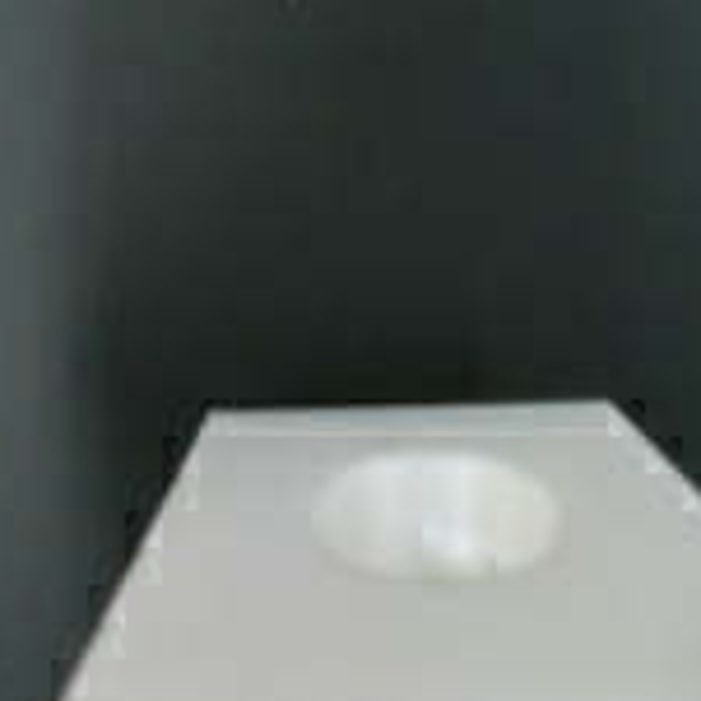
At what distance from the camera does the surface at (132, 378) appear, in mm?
The camera sees the surface at (132, 378) at a depth of 115 mm.
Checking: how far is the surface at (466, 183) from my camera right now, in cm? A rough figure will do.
The camera sees the surface at (466, 183) at a depth of 11 cm.
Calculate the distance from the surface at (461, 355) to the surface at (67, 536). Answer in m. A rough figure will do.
The Euclidean distance from the surface at (461, 355) to the surface at (67, 536) measures 0.06 m.
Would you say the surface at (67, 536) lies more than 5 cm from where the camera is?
yes
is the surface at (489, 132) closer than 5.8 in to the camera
yes
